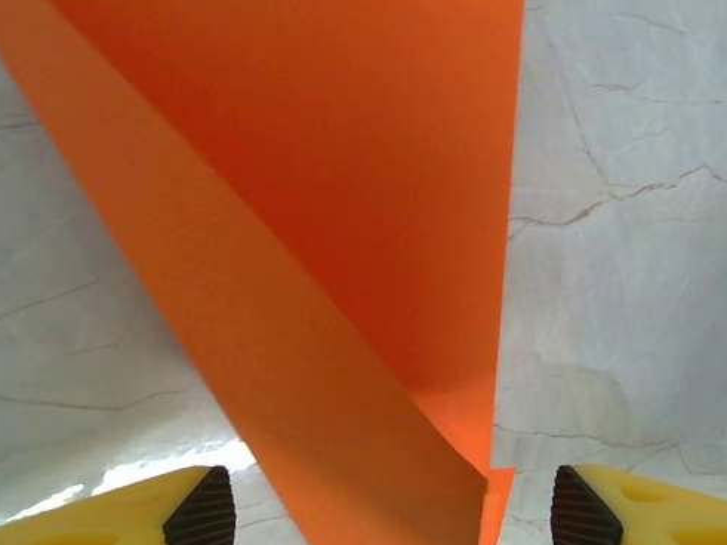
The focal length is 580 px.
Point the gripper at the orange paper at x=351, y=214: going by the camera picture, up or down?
up
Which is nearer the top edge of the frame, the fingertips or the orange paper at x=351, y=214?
the orange paper at x=351, y=214
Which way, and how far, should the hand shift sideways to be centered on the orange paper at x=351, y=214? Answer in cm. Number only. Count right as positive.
-0.8
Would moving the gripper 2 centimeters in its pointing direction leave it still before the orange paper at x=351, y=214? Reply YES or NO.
YES
